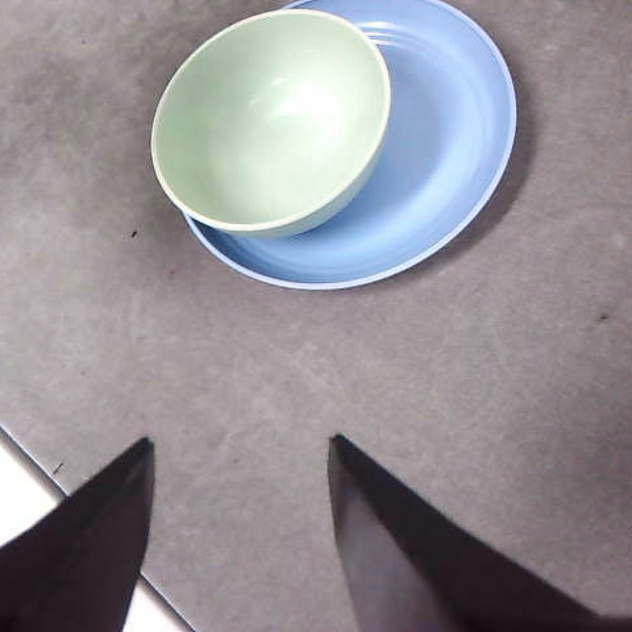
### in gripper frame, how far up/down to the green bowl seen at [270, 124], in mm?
It's 48 mm up in the gripper's frame.

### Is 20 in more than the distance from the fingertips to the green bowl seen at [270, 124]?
yes

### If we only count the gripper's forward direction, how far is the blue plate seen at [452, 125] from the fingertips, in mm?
The blue plate seen at [452, 125]: 263 mm.

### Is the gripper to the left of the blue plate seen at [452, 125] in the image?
yes

